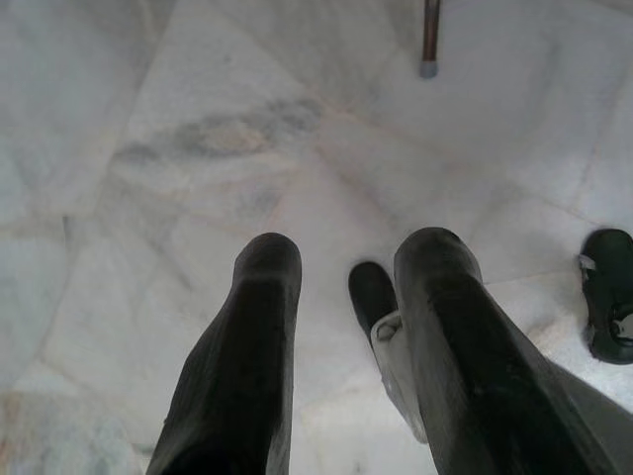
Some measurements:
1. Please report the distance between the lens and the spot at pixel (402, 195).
24.0 in.
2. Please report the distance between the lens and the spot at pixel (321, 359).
25.0 in.
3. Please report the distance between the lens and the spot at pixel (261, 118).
25.2 in.
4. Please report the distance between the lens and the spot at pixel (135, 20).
26.8 in.
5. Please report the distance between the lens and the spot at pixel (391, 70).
23.8 in.
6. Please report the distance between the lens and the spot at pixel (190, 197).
26.0 in.
